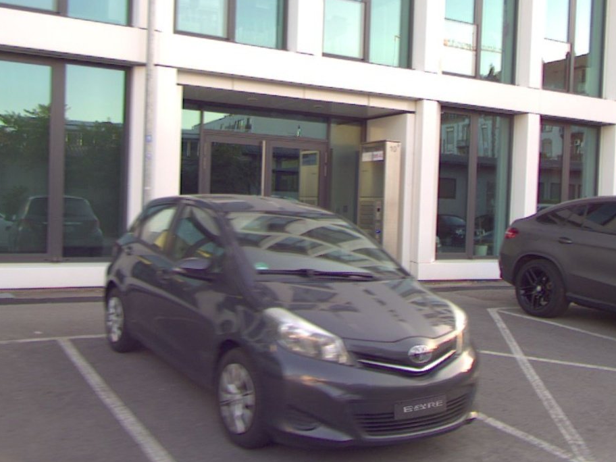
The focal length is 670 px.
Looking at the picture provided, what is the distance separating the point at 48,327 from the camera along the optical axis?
22.4 feet

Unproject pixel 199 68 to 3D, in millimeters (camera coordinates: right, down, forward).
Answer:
(-1738, -2472, 10386)

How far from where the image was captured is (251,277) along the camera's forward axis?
426 centimetres

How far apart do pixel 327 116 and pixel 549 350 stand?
8316 millimetres

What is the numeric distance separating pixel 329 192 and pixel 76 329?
8441mm

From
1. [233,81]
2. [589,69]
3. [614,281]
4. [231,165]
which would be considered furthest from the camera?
[231,165]

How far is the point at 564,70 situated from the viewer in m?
14.8

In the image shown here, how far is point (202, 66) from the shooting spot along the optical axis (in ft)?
33.5

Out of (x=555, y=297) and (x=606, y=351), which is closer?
(x=606, y=351)

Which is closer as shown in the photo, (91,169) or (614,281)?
(614,281)

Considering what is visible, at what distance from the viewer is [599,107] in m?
15.0

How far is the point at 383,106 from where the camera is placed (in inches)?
505

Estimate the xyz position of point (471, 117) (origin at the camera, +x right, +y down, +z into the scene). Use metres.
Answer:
(3.24, -2.18, 13.64)

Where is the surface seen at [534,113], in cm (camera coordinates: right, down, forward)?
(465, -236, 1424)

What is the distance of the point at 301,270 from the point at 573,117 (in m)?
12.2

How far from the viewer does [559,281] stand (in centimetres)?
921

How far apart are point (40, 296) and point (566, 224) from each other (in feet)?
23.2

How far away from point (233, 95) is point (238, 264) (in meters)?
7.64

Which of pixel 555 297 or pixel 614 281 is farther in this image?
pixel 555 297

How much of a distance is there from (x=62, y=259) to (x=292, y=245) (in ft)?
15.9

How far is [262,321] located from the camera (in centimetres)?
385

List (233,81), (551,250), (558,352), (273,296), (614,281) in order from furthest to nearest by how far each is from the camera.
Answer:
(233,81) > (551,250) > (614,281) > (558,352) > (273,296)

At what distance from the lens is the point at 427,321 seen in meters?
4.31
